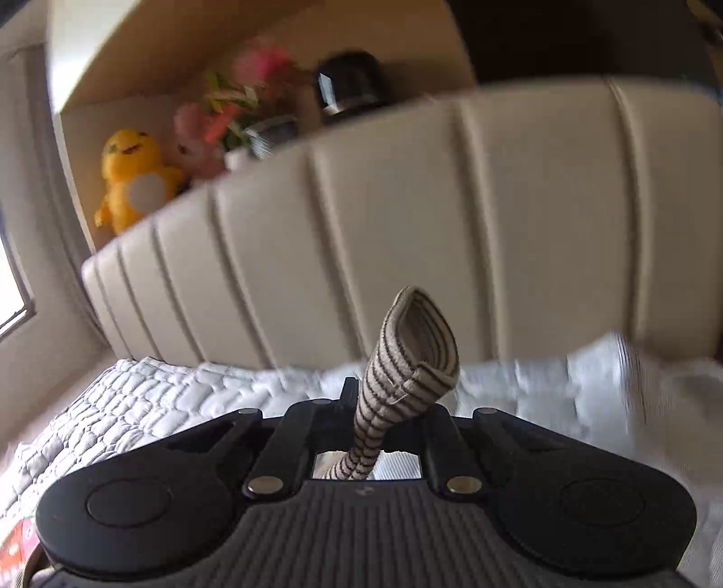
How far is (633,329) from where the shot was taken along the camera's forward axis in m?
0.302

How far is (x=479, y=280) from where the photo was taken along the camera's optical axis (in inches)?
14.15

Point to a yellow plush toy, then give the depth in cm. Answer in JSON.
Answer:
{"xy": [130, 177], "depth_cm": 77.3}

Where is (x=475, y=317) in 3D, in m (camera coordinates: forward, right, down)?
(0.381, 0.128, 0.012)

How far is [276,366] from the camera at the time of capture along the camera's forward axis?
54.7 centimetres

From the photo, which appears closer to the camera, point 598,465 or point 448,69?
point 598,465

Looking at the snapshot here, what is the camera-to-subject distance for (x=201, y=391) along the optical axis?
0.542 m

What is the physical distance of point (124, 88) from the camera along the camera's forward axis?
78.3 cm

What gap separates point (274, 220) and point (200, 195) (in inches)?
6.25

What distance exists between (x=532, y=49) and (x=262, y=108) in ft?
1.863

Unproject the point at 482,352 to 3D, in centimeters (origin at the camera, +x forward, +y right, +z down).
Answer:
(39.7, 14.4, 5.5)

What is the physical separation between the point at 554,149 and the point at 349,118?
1.947 feet

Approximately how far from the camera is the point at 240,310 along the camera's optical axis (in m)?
0.522

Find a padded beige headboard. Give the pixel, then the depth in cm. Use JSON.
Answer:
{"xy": [407, 235], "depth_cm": 36.9}

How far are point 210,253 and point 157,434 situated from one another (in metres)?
0.316

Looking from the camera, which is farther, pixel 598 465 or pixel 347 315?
pixel 347 315

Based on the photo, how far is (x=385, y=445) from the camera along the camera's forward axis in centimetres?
9.0

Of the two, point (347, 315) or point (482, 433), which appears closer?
point (482, 433)

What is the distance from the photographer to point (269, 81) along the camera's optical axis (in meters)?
0.496
